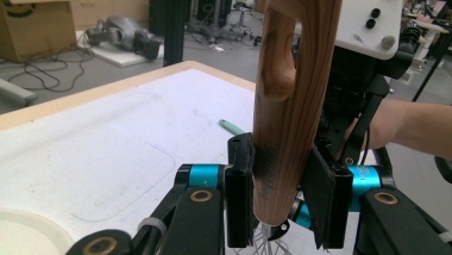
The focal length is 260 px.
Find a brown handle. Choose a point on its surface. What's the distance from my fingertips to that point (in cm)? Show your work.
Where the fingertips would meet: pixel (274, 159), depth ≈ 11.4 cm
Brown handle: pixel (289, 86), depth ≈ 7.8 cm
Ahead = object depth - fingertip depth = 7.8 - 11.4 = -3.6 cm
Right of the fingertips ≈ 0.2 cm
Down from the fingertips ≈ -2.4 cm
Straight-line distance = √(ahead² + right² + down²) = √((-3.6)² + 0.2² + (-2.4)²) = 4.3 cm
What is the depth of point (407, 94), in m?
3.230
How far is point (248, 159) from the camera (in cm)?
8.5
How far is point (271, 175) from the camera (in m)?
0.095
